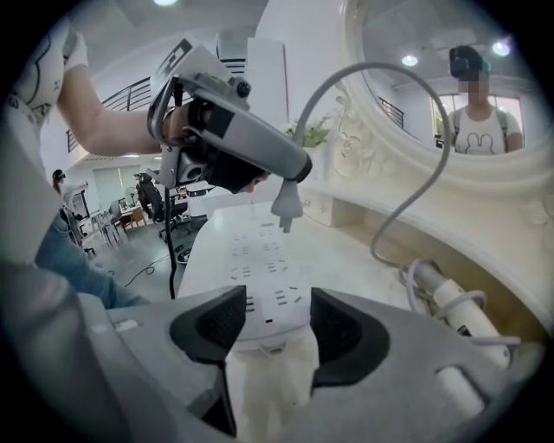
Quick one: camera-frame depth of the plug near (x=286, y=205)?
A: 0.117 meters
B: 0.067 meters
A
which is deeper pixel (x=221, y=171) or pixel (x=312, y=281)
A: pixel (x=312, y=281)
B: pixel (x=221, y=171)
A
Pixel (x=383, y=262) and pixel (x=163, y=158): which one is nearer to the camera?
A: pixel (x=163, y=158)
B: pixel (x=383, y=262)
A
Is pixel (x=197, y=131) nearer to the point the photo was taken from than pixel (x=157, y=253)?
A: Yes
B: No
A
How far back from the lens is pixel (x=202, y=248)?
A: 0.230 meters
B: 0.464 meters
A
